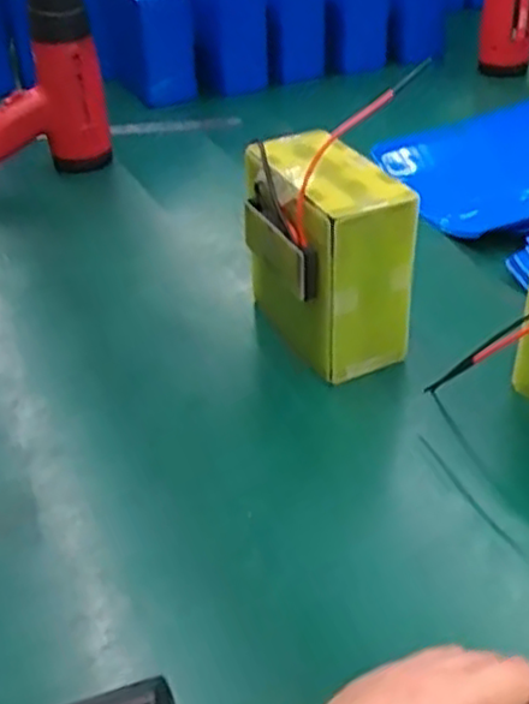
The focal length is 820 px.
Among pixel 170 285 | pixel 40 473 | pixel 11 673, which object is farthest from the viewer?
pixel 170 285

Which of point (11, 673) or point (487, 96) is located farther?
point (487, 96)

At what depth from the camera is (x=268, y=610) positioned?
1.556 ft

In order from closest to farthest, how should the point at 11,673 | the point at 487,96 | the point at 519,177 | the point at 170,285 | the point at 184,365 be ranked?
the point at 11,673 → the point at 184,365 → the point at 170,285 → the point at 519,177 → the point at 487,96

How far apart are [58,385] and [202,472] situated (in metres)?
0.14

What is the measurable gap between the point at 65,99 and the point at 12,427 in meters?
0.39

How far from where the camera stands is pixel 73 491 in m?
0.54

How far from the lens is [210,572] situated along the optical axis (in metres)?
0.49

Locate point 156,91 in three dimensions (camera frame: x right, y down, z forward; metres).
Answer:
(-0.143, -0.346, 1.076)

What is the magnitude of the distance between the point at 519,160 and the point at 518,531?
567mm

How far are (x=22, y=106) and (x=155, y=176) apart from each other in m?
0.17

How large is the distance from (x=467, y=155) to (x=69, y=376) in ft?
1.83

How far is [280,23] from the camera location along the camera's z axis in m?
1.10

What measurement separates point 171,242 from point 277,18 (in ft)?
1.50

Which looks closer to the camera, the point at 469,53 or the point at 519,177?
the point at 519,177

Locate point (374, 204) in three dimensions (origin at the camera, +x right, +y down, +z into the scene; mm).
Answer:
(74, -100, 551)

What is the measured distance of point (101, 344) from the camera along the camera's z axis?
2.175ft

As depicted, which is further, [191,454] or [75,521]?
[191,454]

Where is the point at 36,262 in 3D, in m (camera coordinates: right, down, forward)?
(-0.219, -0.086, 0.784)

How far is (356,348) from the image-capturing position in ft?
2.01

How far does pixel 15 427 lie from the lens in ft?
1.97

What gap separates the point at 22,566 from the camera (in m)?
0.49

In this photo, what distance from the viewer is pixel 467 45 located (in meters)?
1.24
